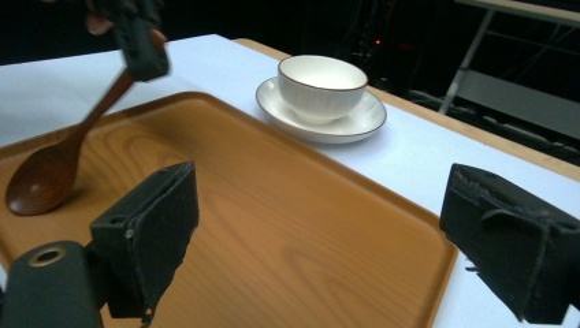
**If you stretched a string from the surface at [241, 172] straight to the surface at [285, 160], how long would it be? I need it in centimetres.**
5.4 cm

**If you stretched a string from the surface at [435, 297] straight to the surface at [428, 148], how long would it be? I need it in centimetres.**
23.3 cm

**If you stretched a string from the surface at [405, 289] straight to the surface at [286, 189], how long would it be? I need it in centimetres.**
13.6 cm

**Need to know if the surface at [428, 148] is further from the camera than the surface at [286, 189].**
Yes

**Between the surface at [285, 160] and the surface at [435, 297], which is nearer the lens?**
The surface at [435, 297]

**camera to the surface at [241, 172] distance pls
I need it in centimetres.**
30.9 cm

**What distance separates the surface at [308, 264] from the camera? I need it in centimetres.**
23.3 cm

